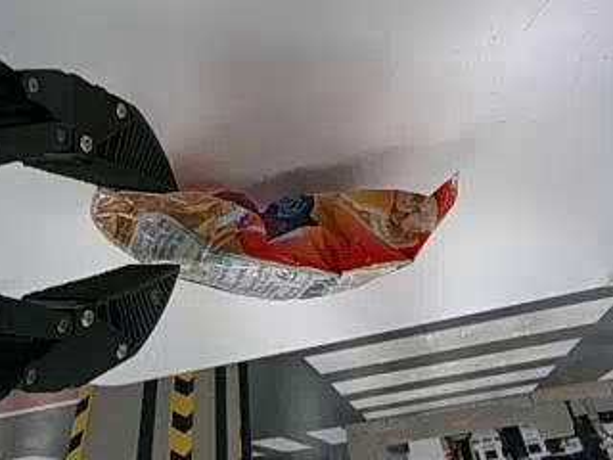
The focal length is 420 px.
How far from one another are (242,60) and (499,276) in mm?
409

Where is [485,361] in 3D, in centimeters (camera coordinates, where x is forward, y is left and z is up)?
(384.7, -165.6, -121.7)

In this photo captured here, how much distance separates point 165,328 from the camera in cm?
51.6

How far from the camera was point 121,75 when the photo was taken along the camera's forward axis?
228 millimetres

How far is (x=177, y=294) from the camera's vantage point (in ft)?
1.450

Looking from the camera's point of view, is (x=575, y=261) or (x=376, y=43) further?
(x=575, y=261)

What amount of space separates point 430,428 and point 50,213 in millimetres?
7330

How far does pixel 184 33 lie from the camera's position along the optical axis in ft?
0.690

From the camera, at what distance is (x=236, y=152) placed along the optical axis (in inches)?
11.21

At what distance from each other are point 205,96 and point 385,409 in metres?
5.654

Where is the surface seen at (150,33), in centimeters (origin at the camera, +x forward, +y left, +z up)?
(21.0, 7.9, 10.0)

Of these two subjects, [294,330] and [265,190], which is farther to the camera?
[294,330]

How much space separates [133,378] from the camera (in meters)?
0.670

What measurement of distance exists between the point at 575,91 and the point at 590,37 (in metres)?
0.040

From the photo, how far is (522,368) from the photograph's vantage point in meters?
4.264

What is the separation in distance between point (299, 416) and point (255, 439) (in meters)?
1.533

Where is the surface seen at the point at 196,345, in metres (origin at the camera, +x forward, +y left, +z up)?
(0.573, 0.152, -0.160)

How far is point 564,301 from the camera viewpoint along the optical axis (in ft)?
9.098

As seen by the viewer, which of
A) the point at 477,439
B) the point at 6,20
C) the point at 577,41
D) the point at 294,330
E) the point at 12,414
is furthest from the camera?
the point at 477,439

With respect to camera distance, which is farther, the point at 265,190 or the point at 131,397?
the point at 131,397

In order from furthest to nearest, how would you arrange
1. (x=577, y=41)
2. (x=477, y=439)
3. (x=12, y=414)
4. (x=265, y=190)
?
(x=477, y=439), (x=12, y=414), (x=265, y=190), (x=577, y=41)

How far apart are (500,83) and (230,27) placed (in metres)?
0.167

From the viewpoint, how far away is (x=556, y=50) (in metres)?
0.242
